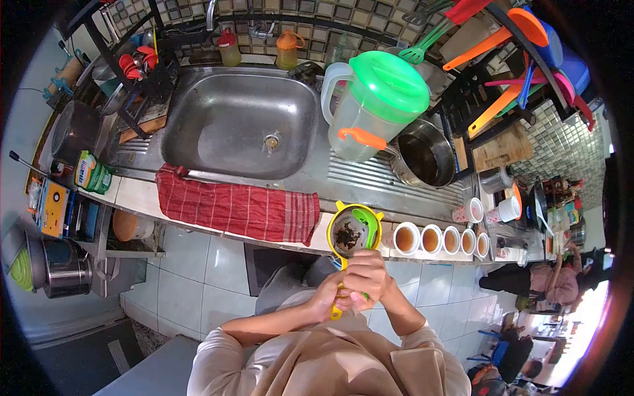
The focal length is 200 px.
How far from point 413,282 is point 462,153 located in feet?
4.250

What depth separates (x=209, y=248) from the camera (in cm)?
124.5

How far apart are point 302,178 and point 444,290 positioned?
5.600 feet

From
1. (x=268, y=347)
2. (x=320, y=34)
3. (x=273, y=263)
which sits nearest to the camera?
(x=268, y=347)

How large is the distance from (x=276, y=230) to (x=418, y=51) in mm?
460

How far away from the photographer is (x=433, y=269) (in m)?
1.417

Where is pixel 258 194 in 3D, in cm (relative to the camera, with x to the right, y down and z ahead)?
(-11.5, -2.1, 45.5)

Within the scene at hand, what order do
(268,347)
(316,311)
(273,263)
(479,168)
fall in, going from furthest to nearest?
(273,263) > (479,168) > (316,311) > (268,347)

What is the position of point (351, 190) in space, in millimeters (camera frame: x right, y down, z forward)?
(109, -34, 509)

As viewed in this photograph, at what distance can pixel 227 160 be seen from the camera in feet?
1.987

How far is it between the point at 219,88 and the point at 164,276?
53.09 inches

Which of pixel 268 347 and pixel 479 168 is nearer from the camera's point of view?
pixel 268 347

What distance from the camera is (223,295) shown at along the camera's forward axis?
1.167 meters

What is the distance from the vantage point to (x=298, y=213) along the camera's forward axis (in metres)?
0.462

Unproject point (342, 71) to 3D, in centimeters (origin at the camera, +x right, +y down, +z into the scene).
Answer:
(5.6, -22.1, 28.3)

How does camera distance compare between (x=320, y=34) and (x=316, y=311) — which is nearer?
(x=316, y=311)

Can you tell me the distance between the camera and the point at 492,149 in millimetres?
363

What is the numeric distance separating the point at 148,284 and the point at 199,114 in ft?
4.588

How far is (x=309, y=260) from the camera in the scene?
118.2 cm

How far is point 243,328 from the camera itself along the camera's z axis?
0.316m

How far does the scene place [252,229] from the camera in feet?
1.448

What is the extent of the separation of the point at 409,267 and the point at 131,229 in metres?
1.931
